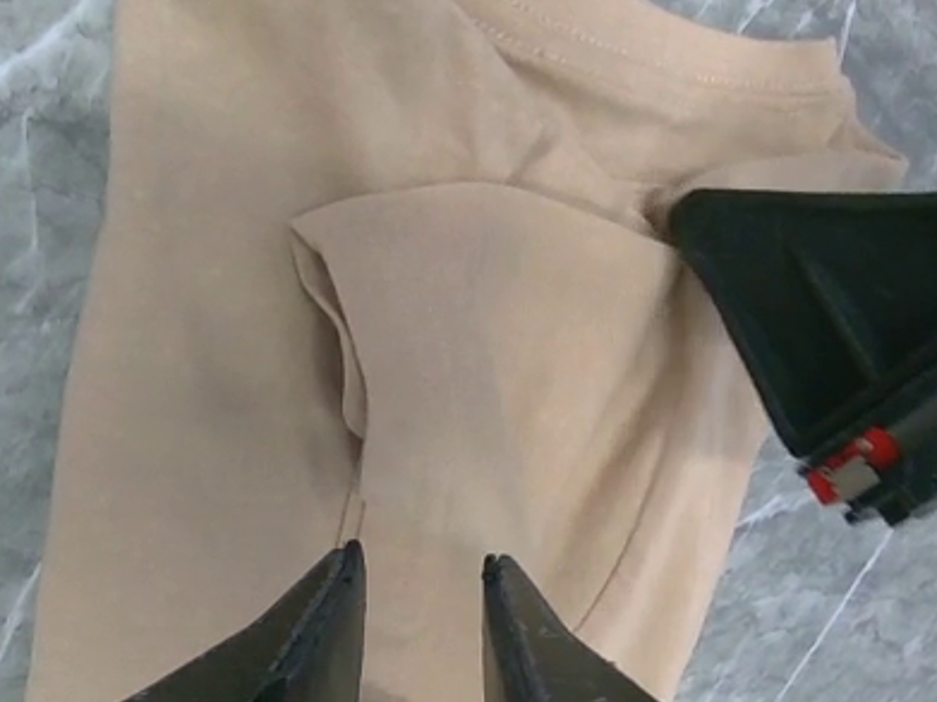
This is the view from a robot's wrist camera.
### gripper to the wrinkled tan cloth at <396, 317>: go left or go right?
left

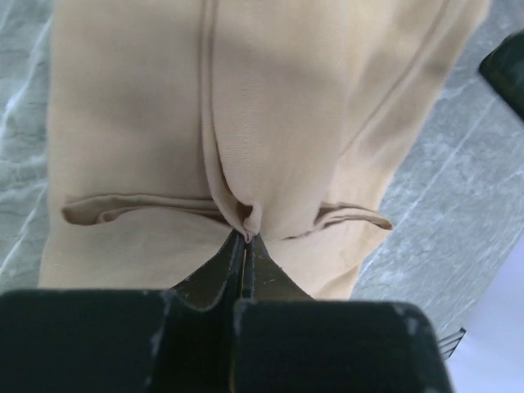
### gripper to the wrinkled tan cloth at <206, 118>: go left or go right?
left

